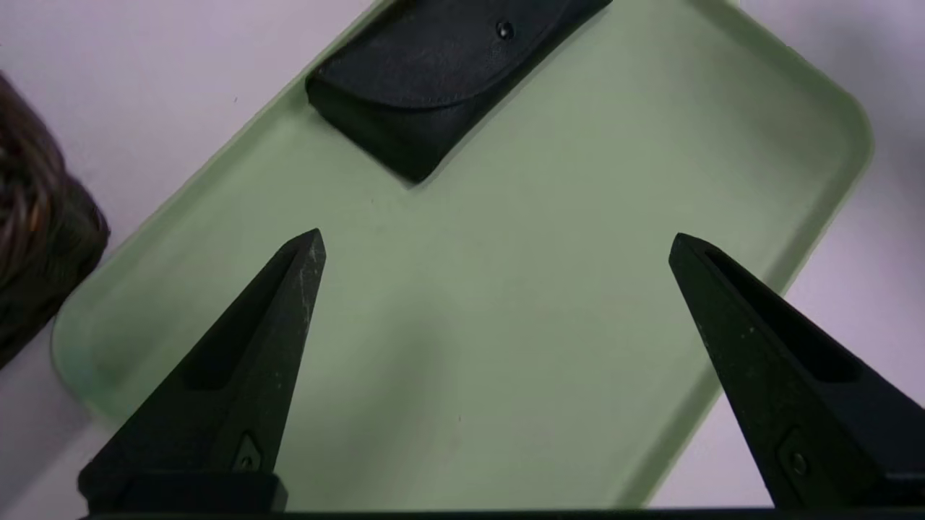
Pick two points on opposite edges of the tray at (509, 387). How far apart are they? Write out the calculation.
Real span: about 27.6 cm
Edges: (262, 110), (708, 405)
Span in the image = sqrt((708 - 262)^2 + (405 - 110)^2) = 535 px
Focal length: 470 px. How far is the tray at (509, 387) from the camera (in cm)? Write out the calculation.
Distance from the camera = focal length * real span / span in the image = 470 * 27.6 / 535 = 24.2 cm
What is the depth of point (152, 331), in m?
0.222
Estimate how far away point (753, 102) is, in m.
0.275
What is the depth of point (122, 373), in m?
0.217
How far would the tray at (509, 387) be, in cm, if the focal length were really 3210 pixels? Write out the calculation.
Distance from the camera = focal length * real span / span in the image = 3210 * 27.6 / 535 = 165.6 cm
